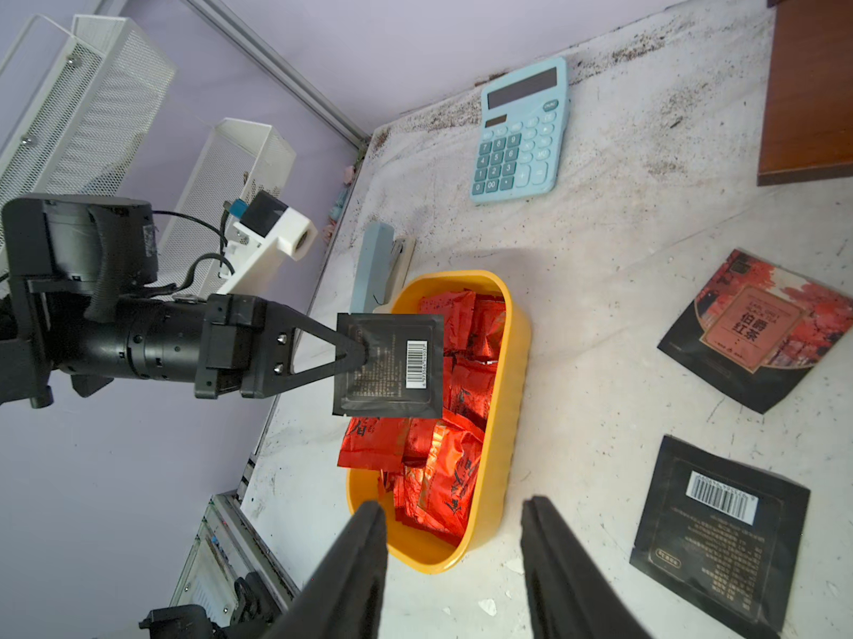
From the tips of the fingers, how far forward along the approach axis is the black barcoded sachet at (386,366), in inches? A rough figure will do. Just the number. 7
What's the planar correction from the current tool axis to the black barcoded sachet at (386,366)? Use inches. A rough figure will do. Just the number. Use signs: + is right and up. -2, -3
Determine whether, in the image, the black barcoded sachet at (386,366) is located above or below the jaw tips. above
